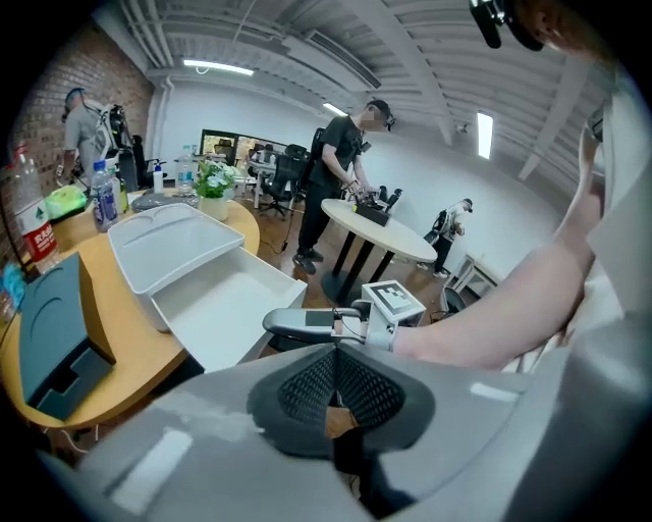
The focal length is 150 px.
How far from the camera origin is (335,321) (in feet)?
0.52

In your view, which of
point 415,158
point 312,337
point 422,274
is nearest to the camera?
point 312,337

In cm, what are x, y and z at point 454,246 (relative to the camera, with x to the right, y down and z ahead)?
(265.3, -38.8, 267.8)

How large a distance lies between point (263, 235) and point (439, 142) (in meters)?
4.09

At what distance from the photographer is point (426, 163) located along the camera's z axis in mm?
2792

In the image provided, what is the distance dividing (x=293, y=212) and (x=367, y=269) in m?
1.73

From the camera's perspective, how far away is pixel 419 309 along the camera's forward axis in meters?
0.17

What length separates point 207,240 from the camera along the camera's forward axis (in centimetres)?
23.1

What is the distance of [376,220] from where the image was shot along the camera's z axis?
104.4 centimetres

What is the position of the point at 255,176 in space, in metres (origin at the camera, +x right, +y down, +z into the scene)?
(-1.630, -1.979, 3.007)

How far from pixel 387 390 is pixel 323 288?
4.427 feet

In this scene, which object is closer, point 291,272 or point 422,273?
point 291,272

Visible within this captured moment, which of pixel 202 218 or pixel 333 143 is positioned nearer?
pixel 202 218

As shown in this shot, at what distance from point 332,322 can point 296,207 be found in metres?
3.14

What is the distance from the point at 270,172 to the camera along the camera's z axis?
7.574 feet

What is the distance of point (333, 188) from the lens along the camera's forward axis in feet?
3.89

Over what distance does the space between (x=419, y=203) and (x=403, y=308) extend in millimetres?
3893

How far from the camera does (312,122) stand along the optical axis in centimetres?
326.2

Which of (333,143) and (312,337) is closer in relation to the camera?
(312,337)

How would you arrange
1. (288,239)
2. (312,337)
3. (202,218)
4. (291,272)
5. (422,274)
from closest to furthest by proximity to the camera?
(312,337), (202,218), (291,272), (288,239), (422,274)

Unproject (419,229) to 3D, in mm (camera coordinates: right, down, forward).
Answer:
(2143, -819, 3264)

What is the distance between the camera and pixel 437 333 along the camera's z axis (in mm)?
137

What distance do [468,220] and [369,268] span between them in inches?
98.29
